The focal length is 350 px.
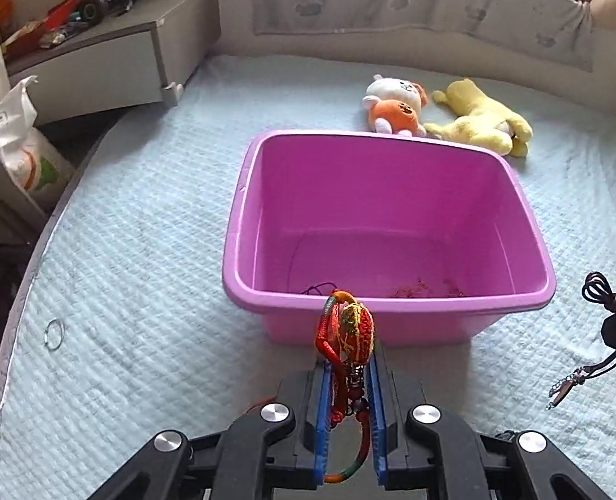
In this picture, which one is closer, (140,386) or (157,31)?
(140,386)

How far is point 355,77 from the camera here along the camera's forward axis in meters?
0.900

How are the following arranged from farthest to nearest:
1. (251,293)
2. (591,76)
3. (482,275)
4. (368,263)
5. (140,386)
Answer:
(591,76), (368,263), (482,275), (140,386), (251,293)

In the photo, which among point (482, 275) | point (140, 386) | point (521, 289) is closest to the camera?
point (521, 289)

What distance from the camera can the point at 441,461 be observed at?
58 millimetres

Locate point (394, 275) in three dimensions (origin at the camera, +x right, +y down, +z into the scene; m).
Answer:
(0.136, 0.041, 0.533)

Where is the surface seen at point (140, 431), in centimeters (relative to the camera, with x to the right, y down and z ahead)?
(-23.9, 24.4, 38.9)

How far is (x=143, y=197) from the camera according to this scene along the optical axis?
0.623m

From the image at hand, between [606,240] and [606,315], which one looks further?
[606,240]

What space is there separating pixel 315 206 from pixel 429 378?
311 mm

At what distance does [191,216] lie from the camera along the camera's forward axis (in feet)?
1.955

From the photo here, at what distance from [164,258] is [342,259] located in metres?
0.295

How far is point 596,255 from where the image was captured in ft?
1.835

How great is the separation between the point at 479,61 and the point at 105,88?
1.104 metres

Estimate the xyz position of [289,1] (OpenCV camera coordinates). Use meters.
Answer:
(-0.081, -0.744, 0.841)

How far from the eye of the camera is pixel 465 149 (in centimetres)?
44.0

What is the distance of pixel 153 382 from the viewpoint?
0.429 metres

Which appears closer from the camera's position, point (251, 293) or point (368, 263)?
point (251, 293)

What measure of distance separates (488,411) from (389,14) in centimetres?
104.2

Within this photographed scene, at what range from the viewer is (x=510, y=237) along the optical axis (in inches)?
15.91

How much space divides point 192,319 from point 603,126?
4.717 ft

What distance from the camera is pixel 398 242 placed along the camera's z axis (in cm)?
56.8

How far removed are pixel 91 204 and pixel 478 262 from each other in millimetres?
727
